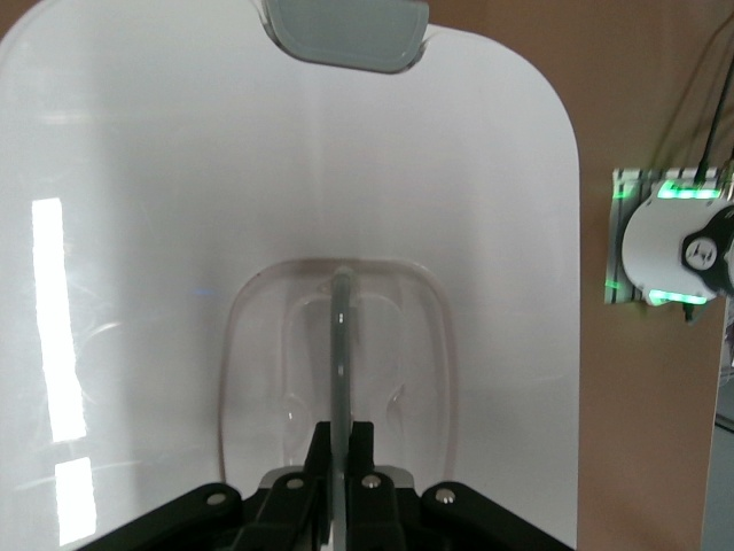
From the look of it, the lid seen at <173, 230> is 176 millimeters from the camera.
From the look of it, the grey clip seen at <345, 28> is 181 millimeters from the camera.
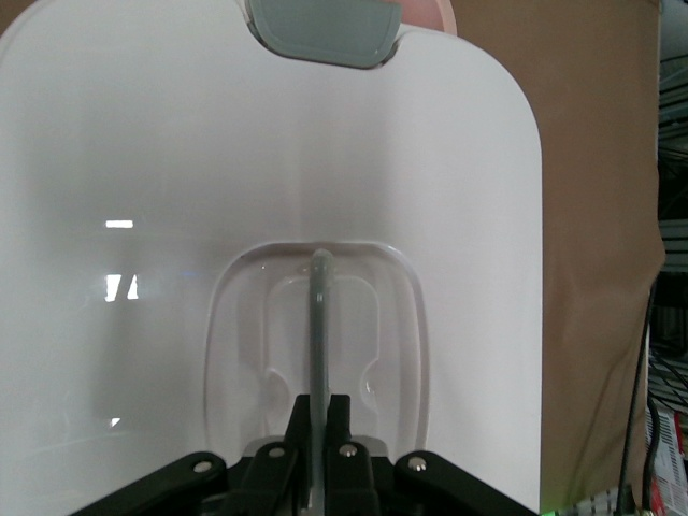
From the look of it, the spot at <561, 225> is 573 millimeters from the camera.
From the look of it, the spot at <162, 361> is 168 millimeters from the camera.
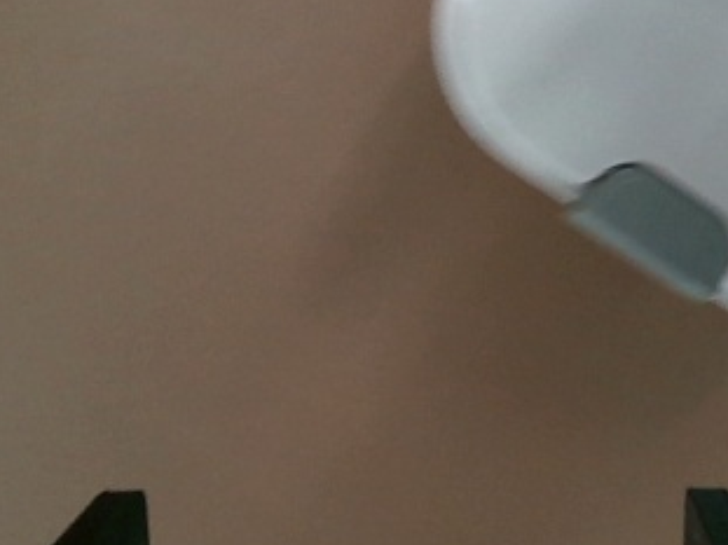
From the look of it, the spot at <691, 356> is 516 millimeters from the camera.
From the look of it, the grey clip seen at <656, 225> is 303 millimeters from the camera.
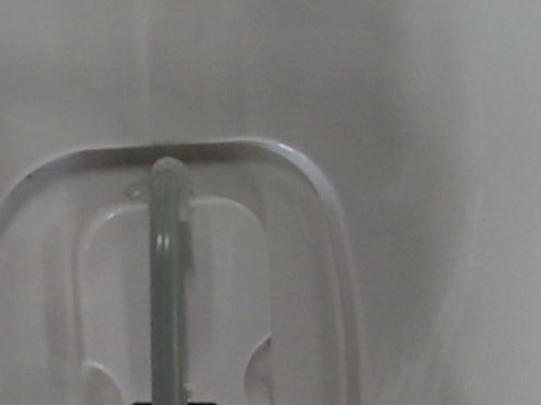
From the look of it, the spot at <507, 368> is 210 millimeters from the camera.
From the look of it, the spot at <148, 321> is 176 millimeters from the camera.
